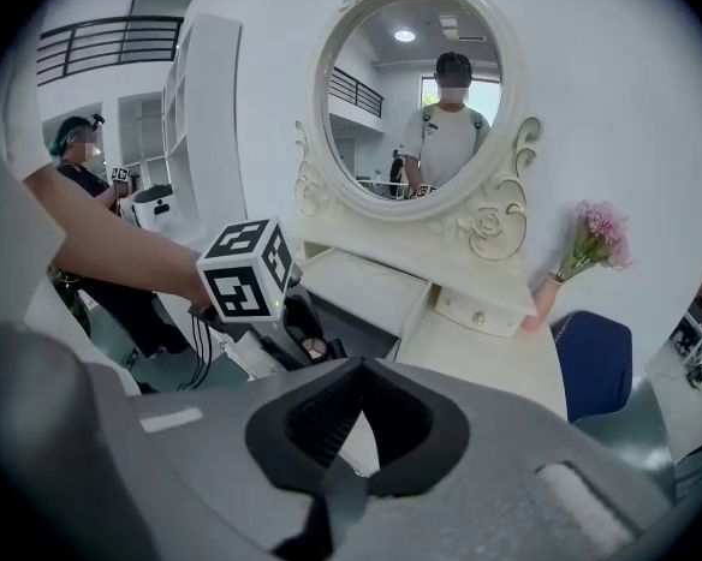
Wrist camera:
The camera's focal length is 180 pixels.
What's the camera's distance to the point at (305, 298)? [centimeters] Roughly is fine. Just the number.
28
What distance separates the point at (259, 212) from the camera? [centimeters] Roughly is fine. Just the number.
85
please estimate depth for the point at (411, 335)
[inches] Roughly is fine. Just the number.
12
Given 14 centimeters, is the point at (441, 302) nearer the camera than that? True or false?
False
